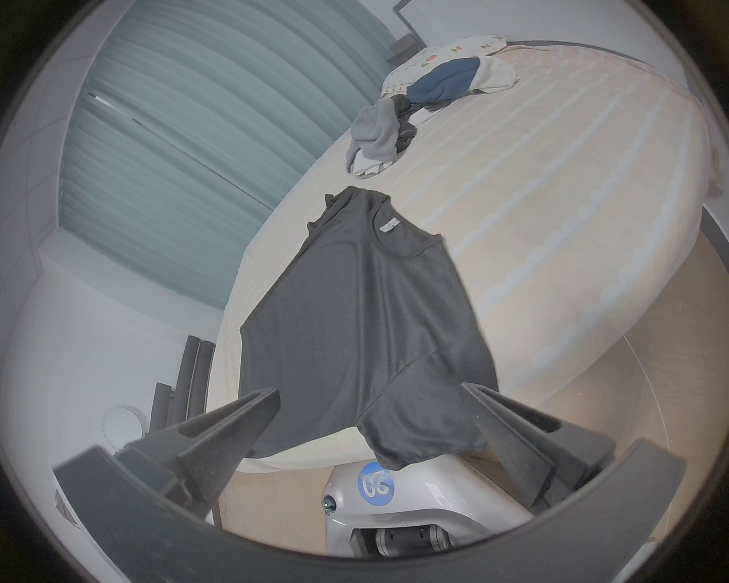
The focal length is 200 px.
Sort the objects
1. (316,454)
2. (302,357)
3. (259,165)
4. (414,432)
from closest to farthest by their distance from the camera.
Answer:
(414,432)
(316,454)
(302,357)
(259,165)

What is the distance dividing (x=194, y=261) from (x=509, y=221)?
2.554 meters

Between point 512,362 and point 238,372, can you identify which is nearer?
point 512,362

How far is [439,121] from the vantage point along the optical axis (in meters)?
0.378

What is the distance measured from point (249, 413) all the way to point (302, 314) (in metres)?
0.341

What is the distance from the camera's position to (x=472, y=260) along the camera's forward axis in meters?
0.207

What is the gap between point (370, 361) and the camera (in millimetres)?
234

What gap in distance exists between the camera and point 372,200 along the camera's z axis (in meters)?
0.387

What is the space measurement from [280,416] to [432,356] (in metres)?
0.299

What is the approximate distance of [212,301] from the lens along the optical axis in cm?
219.6

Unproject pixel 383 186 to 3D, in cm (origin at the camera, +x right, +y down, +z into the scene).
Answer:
(4.2, -23.5, 40.3)

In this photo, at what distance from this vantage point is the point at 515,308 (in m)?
0.158

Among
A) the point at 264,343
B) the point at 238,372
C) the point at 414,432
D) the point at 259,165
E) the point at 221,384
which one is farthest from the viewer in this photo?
the point at 259,165

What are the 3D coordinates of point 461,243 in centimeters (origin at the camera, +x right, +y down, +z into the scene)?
(12.0, -6.0, 22.6)

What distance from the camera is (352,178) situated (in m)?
0.538

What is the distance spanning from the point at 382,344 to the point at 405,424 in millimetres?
95

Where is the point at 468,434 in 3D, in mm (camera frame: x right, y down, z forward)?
(102, 139, 153)

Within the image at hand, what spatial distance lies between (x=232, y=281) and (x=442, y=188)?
2.430 meters

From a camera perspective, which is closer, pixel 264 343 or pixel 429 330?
pixel 429 330

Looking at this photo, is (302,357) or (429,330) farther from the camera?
(302,357)

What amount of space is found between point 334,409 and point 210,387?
2.932ft

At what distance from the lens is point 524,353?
14.0 centimetres

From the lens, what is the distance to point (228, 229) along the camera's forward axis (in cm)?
158.5
